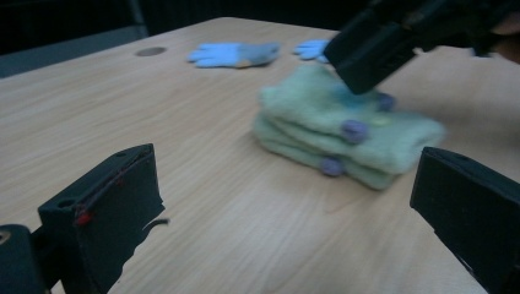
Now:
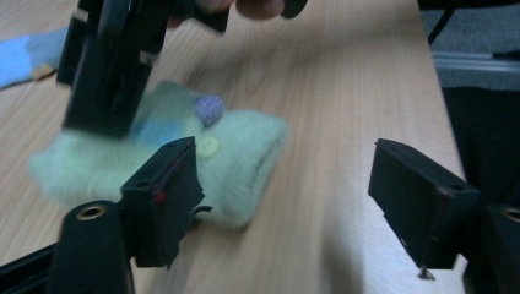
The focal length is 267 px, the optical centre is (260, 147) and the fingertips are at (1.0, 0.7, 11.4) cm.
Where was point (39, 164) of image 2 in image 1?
[267, 92]
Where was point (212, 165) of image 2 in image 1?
[383, 131]
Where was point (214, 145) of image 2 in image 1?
[385, 120]
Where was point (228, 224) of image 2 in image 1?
[369, 184]
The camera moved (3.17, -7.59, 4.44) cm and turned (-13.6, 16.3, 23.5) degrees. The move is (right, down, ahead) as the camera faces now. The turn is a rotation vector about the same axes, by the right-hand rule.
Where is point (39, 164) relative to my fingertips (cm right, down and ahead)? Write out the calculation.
In image 1: (267, 92)
Lens distortion: small
With the camera's turn undone = (267, 92) rotated by (13.6, -16.3, -23.5) degrees = (148, 37)
Parallax in y = 37 − 164 = -127 px
Pixels from centre = 37 − 147 = -110 px
Depth = (focal length × move down − pixels from centre × move ahead) ÷ parallax = (267 × (-7.59) − (-110) × 4.44) ÷ (-127) = (-2026.53 − (-488.4)) ÷ (-127) = -1538.13 ÷ (-127) = 12.1 cm
Right of the camera = (x − centre x) × depth ÷ focal length = (39 − 260) × 12.1 ÷ 267 = -10.0 cm
Down from the camera = (y − centre y) × depth ÷ focal length = (164 − 147) × 12.1 ÷ 267 = 0.8 cm
Offset = (right, down, depth) − fingertips = (-10.0, 0.8, 12.1) − (1.0, 0.7, 11.4) = (-11.0, 0.1, 0.7) cm
Is that point where the fingertips would close? no
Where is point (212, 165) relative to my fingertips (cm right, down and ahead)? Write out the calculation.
In image 1: (383, 131)
Lens distortion: small
With the camera's turn undone = (383, 131) rotated by (13.6, -16.3, -23.5) degrees = (277, 38)
Parallax in y = 38 − 165 = -127 px
Pixels from centre = 38 − 147 = -109 px
Depth = (focal length × move down − pixels from centre × move ahead) ÷ parallax = (267 × (-7.59) − (-109) × 4.44) ÷ (-127) = (-2026.53 − (-483.96)) ÷ (-127) = -1542.57 ÷ (-127) = 12.1 cm
Right of the camera = (x − centre x) × depth ÷ focal length = (212 − 260) × 12.1 ÷ 267 = -2.2 cm
Down from the camera = (y − centre y) × depth ÷ focal length = (165 − 147) × 12.1 ÷ 267 = 0.8 cm
Offset = (right, down, depth) − fingertips = (-2.2, 0.8, 12.1) − (1.0, 0.7, 11.4) = (-3.2, 0.1, 0.7) cm
Is that point where the fingertips would close? maybe
